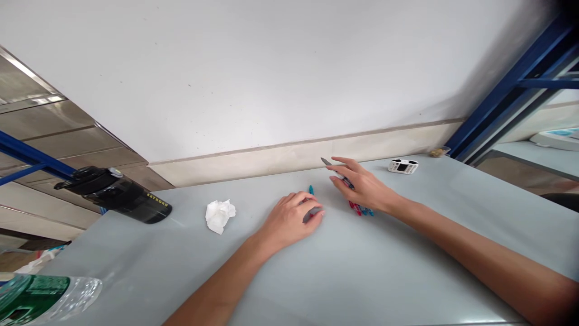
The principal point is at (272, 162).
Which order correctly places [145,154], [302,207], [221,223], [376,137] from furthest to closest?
[145,154], [376,137], [221,223], [302,207]

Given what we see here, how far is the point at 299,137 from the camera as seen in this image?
0.420m

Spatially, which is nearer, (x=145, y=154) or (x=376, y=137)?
(x=376, y=137)

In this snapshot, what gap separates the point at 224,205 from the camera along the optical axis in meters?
0.384

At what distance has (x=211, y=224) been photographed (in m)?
0.342

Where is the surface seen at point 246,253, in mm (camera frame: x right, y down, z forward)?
(-45, 206, 245)

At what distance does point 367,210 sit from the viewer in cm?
31.3

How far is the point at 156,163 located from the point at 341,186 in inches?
22.62

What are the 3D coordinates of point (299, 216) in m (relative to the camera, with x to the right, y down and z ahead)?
(0.050, 0.133, 0.269)

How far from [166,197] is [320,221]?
1.590ft

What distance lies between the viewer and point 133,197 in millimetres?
348

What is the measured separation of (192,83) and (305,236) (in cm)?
48.2

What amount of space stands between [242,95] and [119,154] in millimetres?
705

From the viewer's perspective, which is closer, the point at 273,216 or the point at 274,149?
the point at 273,216

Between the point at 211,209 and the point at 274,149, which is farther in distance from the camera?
the point at 274,149

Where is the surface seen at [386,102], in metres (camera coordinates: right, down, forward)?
(0.287, -0.201, 0.363)

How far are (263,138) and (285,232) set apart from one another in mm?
312

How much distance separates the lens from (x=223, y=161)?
0.467 m

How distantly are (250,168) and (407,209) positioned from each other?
39.3 cm

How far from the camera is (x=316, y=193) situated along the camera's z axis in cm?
39.7

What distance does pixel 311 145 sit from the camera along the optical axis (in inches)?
17.21

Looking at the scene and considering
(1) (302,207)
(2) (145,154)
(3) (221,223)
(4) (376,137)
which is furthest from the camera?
(2) (145,154)

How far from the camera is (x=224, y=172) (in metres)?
0.502
